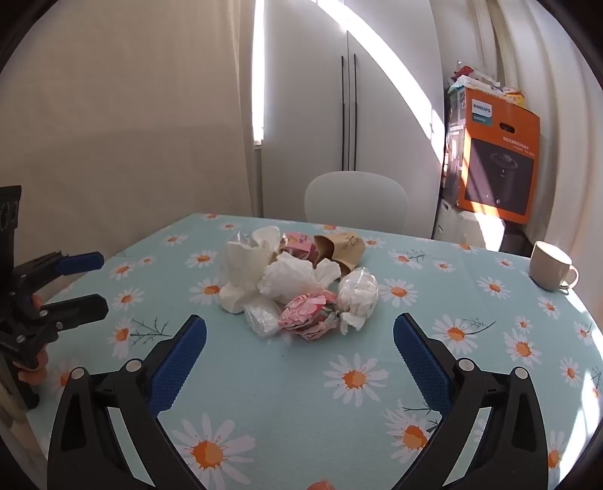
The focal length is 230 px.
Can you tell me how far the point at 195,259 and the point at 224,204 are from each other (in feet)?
1.428

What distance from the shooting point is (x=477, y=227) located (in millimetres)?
755

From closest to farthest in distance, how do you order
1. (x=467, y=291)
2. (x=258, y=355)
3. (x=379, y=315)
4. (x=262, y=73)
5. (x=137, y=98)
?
(x=258, y=355), (x=379, y=315), (x=467, y=291), (x=137, y=98), (x=262, y=73)

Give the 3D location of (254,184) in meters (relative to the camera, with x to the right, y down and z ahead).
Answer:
(-0.239, -0.386, 1.274)

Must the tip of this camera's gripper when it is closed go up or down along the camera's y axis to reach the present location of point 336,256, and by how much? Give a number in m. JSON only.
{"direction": "up", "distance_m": 0.031}

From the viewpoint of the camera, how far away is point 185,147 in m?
0.532

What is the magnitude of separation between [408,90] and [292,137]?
675mm

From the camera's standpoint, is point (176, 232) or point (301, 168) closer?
point (176, 232)

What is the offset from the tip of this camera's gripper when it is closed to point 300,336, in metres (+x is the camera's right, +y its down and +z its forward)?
(0.003, 0.047, 0.093)

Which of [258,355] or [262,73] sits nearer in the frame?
[258,355]

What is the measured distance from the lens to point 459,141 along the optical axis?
0.714 meters

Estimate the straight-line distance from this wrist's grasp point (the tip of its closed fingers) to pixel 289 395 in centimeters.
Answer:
8.5

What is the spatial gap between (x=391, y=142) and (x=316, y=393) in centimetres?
114.8

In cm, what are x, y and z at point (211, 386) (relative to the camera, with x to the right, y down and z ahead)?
(-7.2, 11.4, 16.4)

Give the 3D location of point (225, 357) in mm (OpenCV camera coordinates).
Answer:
(-65, 99, 194)

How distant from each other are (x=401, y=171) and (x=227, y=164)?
0.833 metres

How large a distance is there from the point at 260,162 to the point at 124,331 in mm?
1222

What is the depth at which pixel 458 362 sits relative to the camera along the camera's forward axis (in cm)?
6.2

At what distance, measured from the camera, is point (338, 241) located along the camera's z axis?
30.6cm

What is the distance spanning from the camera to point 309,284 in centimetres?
23.3

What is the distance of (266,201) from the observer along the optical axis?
4.443 ft

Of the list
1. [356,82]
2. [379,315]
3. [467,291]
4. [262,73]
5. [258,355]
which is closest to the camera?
[258,355]

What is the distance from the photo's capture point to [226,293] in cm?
25.7

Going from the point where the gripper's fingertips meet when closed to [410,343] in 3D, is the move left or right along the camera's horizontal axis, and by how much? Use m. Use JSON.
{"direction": "right", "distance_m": 0.049}

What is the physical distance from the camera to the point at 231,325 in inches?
9.23

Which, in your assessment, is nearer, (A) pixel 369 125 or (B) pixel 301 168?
(A) pixel 369 125

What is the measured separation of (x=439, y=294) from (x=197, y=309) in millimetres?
314
